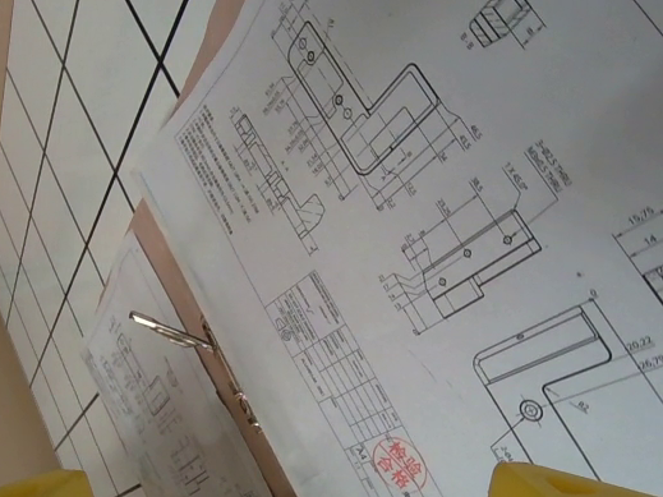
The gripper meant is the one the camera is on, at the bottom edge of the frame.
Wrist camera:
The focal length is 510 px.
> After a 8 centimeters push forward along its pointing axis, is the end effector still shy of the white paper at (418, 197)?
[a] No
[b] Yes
b
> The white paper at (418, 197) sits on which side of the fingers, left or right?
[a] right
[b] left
a
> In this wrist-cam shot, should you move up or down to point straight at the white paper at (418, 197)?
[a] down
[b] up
b
